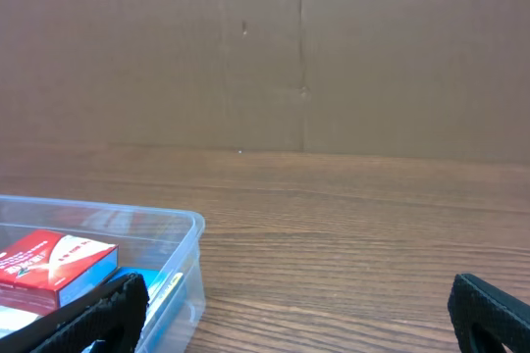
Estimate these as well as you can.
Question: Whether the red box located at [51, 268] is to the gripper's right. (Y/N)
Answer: N.

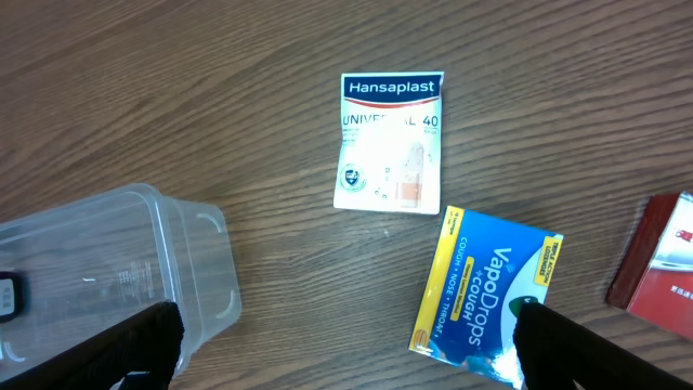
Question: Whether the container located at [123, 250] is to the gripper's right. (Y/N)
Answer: N.

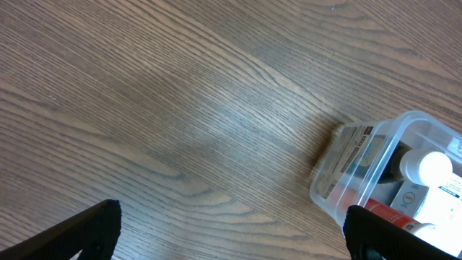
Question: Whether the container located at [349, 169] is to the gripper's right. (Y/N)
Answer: Y.

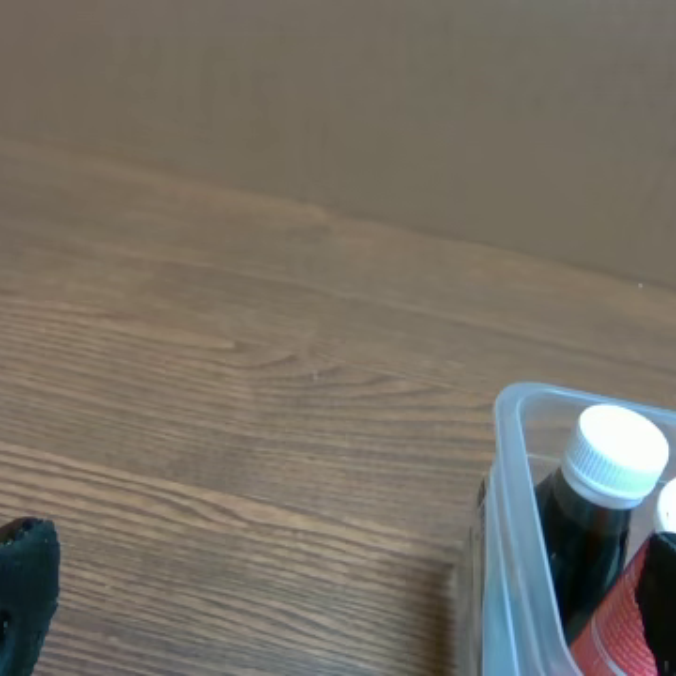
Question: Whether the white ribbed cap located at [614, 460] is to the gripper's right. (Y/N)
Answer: Y.

